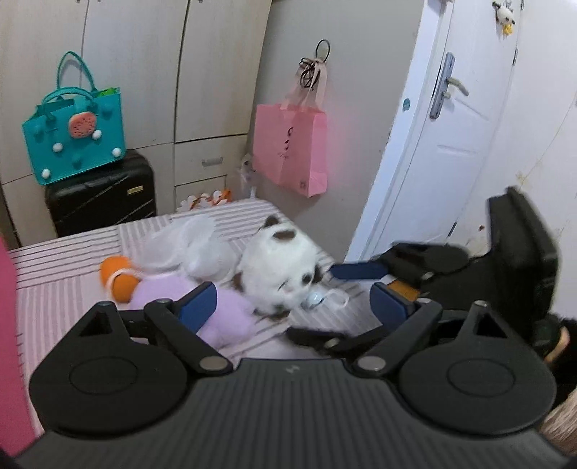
(1) whats closer to the camera the white door at (450, 144) or the orange soft toy at (119, 277)
A: the white door
B: the orange soft toy
Solution: B
(2) whats closer to the camera point (300, 153) or the purple plush at (223, 310)
A: point (300, 153)
B: the purple plush at (223, 310)
Solution: B
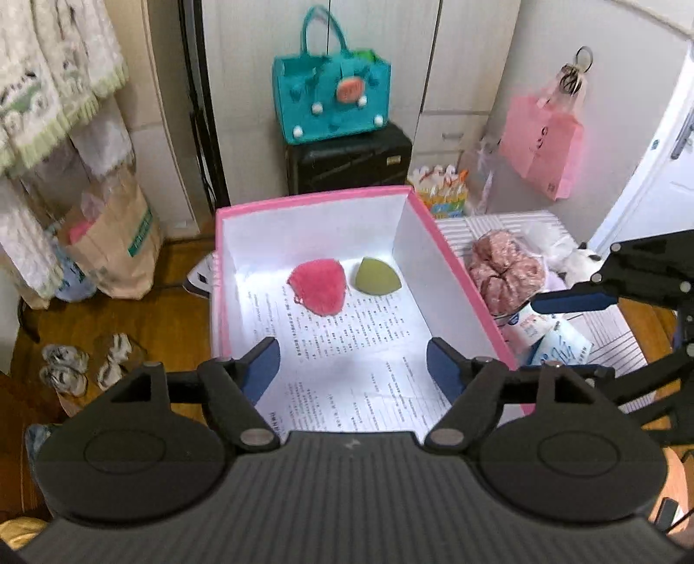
(3) whats closer to the camera the pink box at (460, 265) or point (594, 260)
A: the pink box at (460, 265)
B: point (594, 260)
Solution: A
(4) whats closer to the camera the pink puff at (319, 285) or point (191, 204)
A: the pink puff at (319, 285)
B: point (191, 204)
Solution: A
